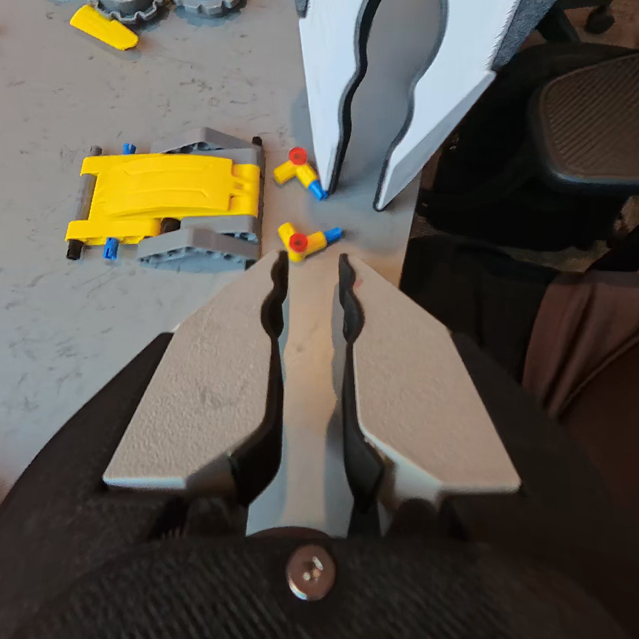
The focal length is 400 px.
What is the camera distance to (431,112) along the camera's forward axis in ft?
0.458

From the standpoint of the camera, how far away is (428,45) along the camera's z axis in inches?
8.11

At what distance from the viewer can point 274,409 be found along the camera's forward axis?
0.077 m

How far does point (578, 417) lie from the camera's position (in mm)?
216

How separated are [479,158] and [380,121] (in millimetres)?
591

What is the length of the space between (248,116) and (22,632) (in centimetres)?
19.6

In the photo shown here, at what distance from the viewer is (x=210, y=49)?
199 mm

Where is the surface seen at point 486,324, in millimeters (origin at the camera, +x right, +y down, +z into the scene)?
(111, 1, 265)

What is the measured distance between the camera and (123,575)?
5.1 cm

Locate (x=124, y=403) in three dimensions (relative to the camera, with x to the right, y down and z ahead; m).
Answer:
(-0.037, 0.016, 0.078)

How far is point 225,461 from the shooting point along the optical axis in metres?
0.069

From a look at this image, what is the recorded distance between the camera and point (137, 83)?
19.1 cm

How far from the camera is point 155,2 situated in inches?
7.66

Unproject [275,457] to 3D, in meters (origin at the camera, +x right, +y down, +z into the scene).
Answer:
(-0.008, 0.026, 0.078)
